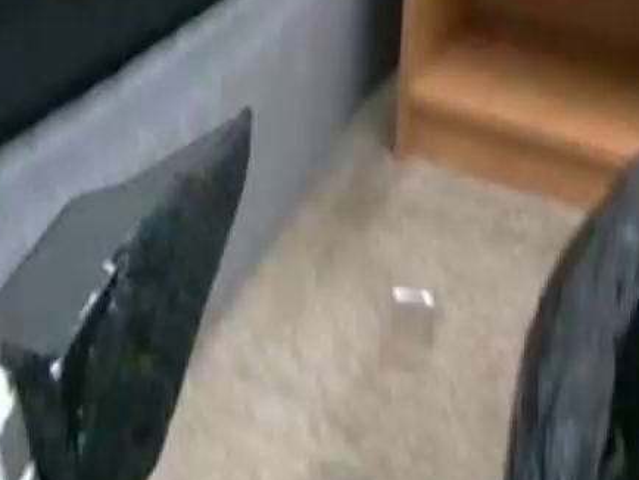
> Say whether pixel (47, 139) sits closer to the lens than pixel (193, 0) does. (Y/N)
Y
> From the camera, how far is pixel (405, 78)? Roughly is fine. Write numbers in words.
Eight hundred twenty-three millimetres
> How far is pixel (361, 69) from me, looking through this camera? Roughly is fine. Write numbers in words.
Eight hundred ninety-three millimetres
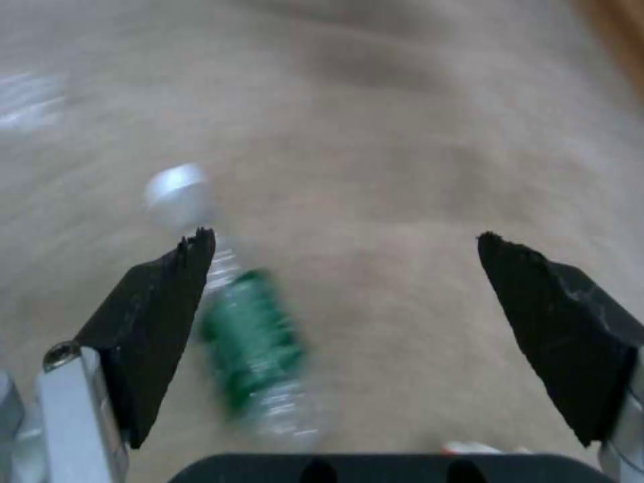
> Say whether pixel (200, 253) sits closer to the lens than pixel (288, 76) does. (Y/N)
Y
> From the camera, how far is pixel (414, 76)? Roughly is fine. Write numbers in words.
Four hundred sixty-one millimetres
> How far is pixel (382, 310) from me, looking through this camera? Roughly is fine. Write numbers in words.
Two hundred ninety-five millimetres
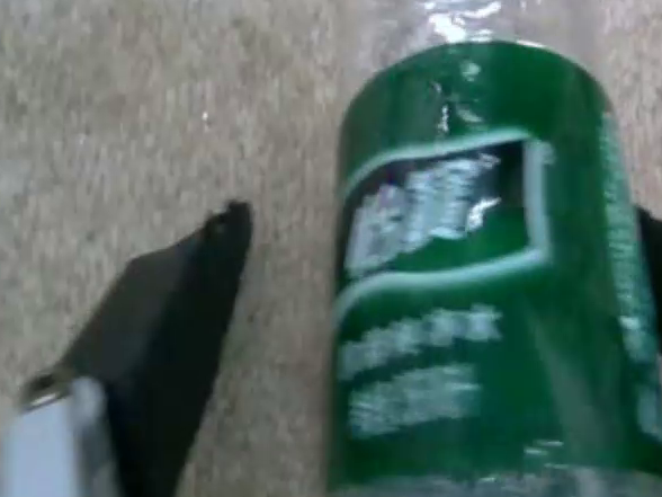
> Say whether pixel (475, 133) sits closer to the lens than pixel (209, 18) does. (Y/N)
Y
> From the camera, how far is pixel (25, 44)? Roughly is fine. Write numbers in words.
One hundred forty-four millimetres
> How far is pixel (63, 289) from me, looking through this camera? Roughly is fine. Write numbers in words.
One hundred twenty-seven millimetres
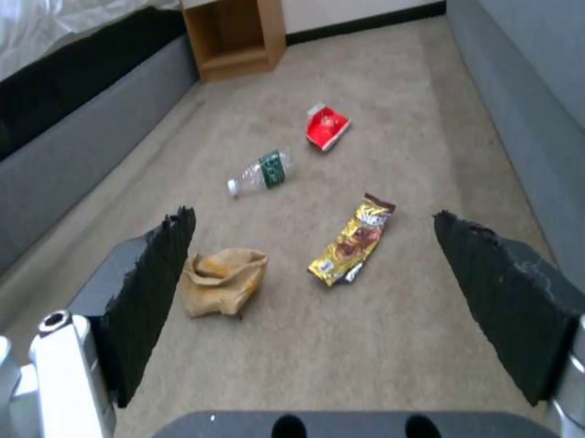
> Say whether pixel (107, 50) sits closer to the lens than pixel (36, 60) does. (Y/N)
N
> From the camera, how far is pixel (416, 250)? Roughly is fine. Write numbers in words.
Five hundred sixty millimetres
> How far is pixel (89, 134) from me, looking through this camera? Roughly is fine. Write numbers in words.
One thousand twenty-four millimetres
